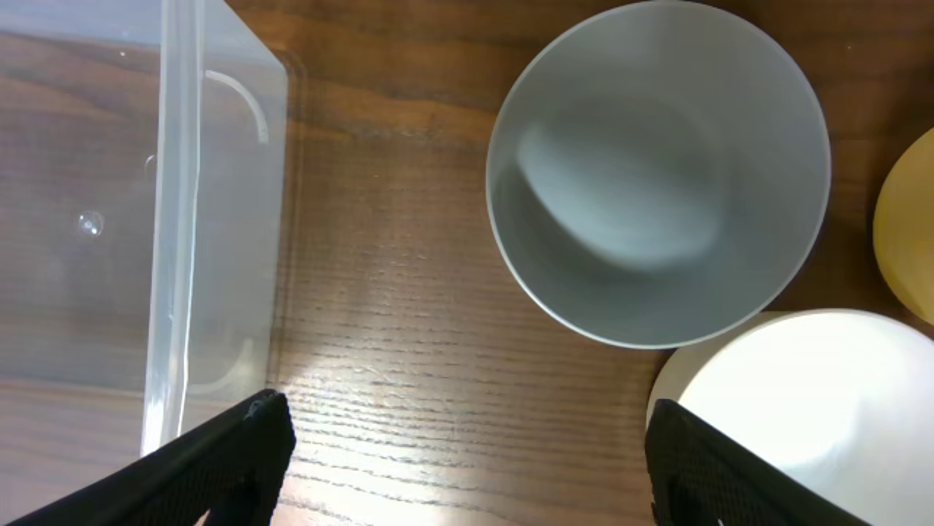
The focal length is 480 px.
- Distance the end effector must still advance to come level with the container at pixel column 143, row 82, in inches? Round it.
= 6
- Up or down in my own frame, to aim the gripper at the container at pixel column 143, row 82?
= up
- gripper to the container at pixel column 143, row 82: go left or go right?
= left
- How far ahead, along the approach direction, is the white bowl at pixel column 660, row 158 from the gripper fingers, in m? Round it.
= 0.14
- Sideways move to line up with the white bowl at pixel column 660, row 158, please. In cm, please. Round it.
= right 9
